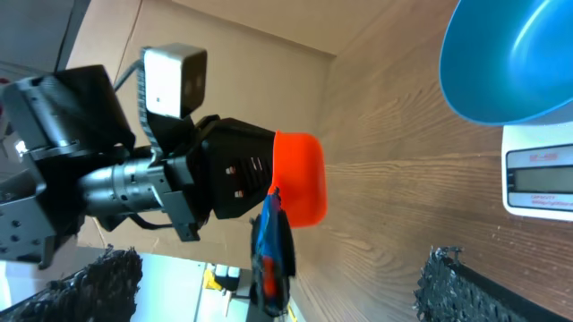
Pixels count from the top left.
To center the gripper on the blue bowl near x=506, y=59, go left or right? right
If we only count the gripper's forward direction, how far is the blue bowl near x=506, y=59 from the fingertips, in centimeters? 23.0 centimeters
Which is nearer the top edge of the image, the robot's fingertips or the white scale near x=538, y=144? the white scale near x=538, y=144
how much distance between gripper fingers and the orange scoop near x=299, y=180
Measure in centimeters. 7.5 centimeters
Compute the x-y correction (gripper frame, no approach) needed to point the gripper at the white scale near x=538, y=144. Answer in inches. 9.1 inches right, then 1.0 inches down
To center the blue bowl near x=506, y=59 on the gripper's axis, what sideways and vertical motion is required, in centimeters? 21.8 centimeters right, then 4.3 centimeters up
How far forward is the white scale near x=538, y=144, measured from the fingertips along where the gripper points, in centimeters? 17.6 centimeters
